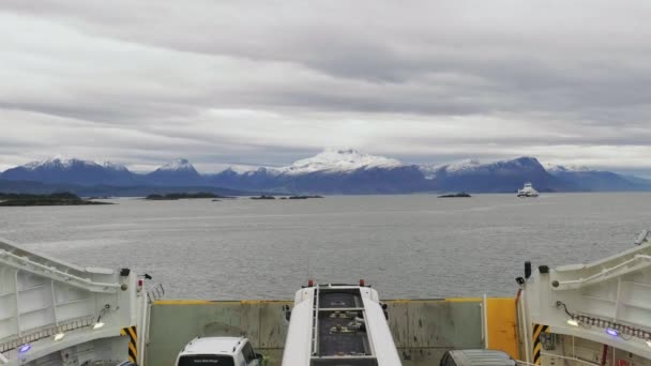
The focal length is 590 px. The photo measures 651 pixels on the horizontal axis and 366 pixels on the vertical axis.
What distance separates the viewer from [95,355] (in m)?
13.6

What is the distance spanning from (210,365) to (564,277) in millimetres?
8325

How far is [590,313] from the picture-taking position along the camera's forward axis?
13.2 m

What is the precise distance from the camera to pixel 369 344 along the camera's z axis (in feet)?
30.5

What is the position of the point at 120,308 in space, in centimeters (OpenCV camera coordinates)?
(-483, 296, 1389)

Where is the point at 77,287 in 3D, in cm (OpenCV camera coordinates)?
(-559, 235, 1330)

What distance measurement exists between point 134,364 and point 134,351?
2.07 metres

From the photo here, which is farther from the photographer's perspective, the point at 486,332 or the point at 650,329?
the point at 486,332

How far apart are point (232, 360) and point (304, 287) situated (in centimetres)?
370

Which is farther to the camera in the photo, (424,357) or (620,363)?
(424,357)

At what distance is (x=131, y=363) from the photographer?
1171 cm

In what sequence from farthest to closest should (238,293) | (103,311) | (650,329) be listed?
(238,293) > (103,311) > (650,329)

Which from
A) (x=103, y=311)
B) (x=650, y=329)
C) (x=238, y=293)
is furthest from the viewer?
(x=238, y=293)

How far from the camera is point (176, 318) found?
1527 cm

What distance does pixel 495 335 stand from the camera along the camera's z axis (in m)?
14.8

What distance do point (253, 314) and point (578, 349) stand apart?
7.94m

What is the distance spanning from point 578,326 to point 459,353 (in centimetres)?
325

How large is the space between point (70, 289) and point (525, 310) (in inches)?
418

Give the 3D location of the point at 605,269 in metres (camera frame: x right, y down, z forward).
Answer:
(6.14, 1.89, 12.94)

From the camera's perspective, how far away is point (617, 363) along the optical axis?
1228 centimetres

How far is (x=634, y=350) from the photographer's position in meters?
11.2

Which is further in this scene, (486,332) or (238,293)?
(238,293)

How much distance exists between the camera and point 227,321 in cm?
1547
